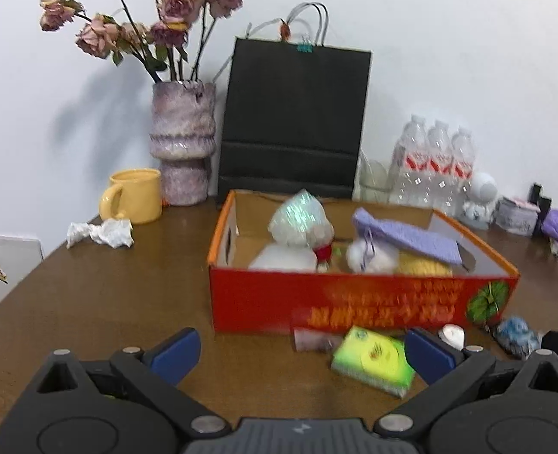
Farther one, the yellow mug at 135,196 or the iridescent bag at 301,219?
The yellow mug

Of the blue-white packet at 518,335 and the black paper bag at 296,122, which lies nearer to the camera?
The blue-white packet

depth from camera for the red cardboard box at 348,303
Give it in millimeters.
275 mm

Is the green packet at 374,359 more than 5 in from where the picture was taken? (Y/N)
Y

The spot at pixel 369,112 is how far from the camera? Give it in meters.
0.657 m

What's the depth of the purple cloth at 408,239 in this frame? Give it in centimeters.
35.5 cm

